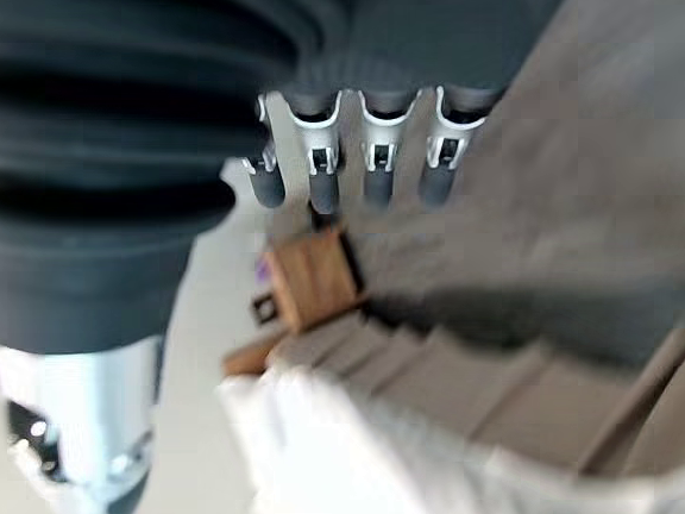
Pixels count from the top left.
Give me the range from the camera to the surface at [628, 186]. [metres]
roughly 0.634 m

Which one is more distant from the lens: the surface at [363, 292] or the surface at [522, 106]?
the surface at [363, 292]

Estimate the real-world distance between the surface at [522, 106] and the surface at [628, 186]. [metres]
roughly 0.239 m

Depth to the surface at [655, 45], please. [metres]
roughly 0.546 m

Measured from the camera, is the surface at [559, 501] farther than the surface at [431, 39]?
yes

